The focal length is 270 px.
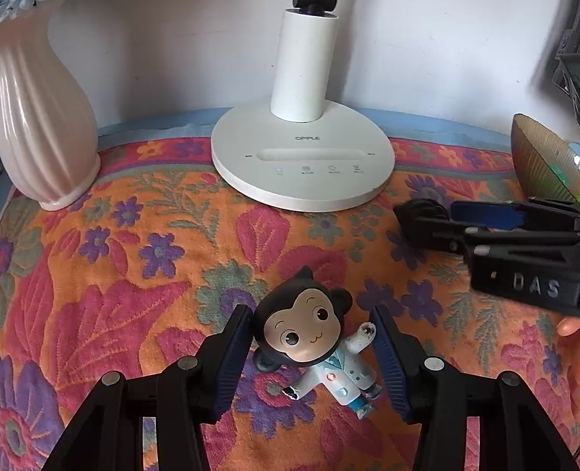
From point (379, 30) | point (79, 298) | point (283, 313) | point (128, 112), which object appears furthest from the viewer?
point (128, 112)

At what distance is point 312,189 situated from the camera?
17.7 cm

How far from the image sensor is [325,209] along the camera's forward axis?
0.18 meters

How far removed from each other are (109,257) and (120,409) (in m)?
0.12

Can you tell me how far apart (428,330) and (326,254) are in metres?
0.08

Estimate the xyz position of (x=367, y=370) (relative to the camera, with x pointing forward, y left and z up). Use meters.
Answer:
(0.104, -0.033, -0.059)

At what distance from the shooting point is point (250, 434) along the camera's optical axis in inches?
3.90

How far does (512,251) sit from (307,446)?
0.12 m

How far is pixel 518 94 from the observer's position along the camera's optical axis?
0.30 meters

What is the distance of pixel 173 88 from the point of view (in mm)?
254

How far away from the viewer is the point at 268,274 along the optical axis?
0.499ft

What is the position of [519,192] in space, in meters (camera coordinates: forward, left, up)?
(0.237, -0.272, 0.053)

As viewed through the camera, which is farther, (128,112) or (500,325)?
(128,112)

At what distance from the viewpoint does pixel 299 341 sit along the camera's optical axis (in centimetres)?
10.0

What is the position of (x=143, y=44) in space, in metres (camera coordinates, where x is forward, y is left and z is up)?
(0.201, 0.157, 0.199)

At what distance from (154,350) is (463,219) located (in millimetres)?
220

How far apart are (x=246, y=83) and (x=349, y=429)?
320 mm

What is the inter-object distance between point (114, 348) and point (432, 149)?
32.0 centimetres

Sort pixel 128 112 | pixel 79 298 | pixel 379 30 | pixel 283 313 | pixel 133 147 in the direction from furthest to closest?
pixel 128 112 > pixel 379 30 > pixel 133 147 > pixel 79 298 > pixel 283 313

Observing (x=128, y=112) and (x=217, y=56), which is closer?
(x=217, y=56)

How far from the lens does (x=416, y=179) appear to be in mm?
220

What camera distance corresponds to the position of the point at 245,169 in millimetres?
183

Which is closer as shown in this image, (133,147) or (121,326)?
(121,326)
